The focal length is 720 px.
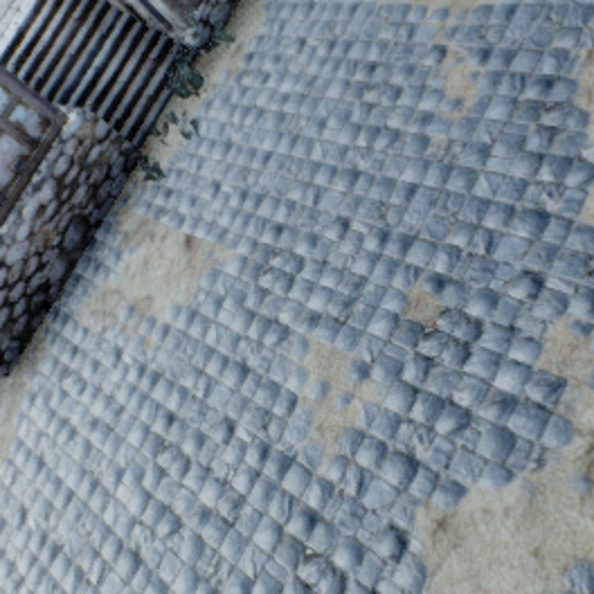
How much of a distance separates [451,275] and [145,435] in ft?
11.2

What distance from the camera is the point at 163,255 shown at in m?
8.27

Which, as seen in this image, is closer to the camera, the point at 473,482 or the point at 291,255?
the point at 473,482

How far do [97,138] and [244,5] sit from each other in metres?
2.68

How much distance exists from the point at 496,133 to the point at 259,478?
143 inches

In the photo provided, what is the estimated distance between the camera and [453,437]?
5.39 meters

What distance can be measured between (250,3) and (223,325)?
4.72 metres

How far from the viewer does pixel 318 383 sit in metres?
6.28

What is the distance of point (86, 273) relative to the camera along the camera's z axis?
8.98m

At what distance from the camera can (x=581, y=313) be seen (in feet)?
17.2

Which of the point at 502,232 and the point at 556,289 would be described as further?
the point at 502,232

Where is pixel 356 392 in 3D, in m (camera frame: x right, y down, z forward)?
(0.49, 0.80, 6.02)

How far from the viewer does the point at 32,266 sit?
8.77 m

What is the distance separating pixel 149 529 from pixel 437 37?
18.2 feet

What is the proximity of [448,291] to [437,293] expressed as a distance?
0.10 metres

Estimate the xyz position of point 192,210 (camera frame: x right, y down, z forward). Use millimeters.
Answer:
(-1224, -998, 8317)

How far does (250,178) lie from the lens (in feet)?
26.2

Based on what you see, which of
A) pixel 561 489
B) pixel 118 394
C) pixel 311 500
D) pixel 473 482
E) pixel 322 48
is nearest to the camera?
pixel 561 489

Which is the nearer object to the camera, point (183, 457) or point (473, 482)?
point (473, 482)

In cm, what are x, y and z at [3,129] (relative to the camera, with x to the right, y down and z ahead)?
(-344, -195, 834)

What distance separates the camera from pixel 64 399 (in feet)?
26.8

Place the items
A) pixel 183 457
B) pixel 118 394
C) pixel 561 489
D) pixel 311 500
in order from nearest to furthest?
pixel 561 489, pixel 311 500, pixel 183 457, pixel 118 394

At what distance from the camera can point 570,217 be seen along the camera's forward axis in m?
5.64
